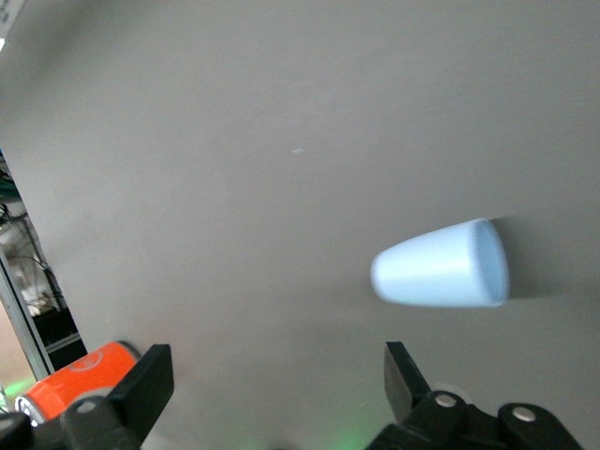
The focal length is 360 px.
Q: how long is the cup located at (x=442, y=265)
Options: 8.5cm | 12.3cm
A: 12.3cm
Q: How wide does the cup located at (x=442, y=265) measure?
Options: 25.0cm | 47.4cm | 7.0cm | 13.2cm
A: 7.0cm
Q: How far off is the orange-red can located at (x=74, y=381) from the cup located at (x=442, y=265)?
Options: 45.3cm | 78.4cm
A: 78.4cm
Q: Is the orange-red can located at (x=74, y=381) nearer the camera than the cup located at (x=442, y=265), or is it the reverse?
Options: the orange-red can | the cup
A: the cup
